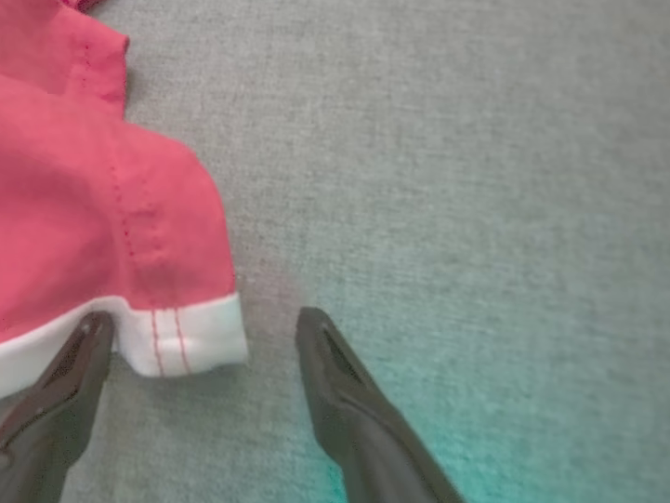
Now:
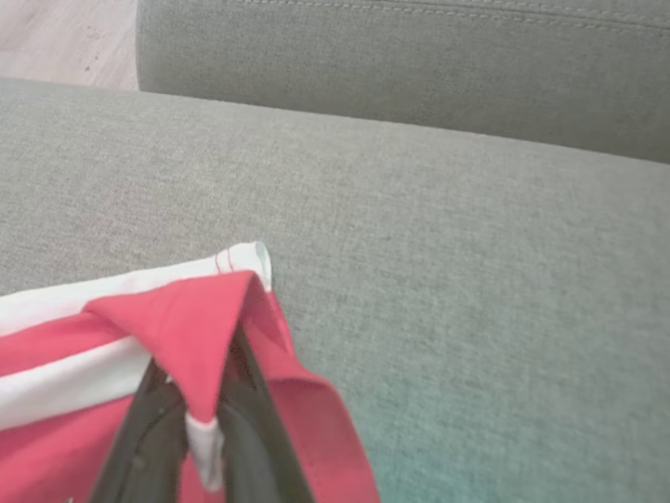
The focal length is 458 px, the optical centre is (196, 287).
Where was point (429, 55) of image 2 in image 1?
out of view
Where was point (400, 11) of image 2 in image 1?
out of view
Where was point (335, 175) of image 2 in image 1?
out of view
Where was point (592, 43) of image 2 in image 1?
out of view
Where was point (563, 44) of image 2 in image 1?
out of view
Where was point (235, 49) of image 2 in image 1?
out of view
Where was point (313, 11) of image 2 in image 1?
out of view
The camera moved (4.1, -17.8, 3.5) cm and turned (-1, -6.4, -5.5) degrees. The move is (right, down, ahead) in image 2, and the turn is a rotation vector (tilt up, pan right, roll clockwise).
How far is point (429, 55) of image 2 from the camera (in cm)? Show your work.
In image 1: out of view, so can't triangulate
Depth ≈ 30.9 cm
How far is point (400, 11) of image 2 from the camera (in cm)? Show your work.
In image 1: out of view, so can't triangulate
Depth ≈ 30.5 cm
